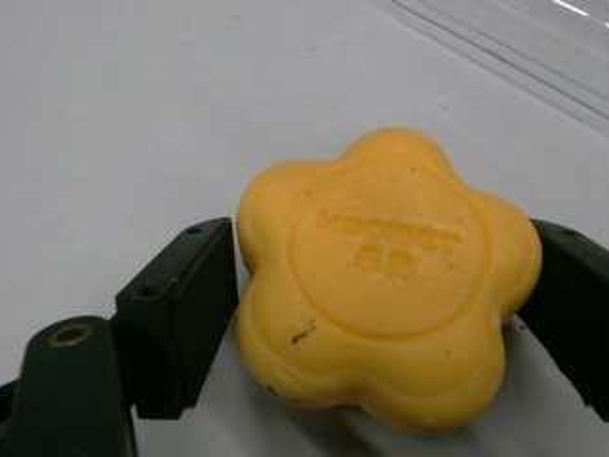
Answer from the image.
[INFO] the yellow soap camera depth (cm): 7.7
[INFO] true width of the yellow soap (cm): 5.5
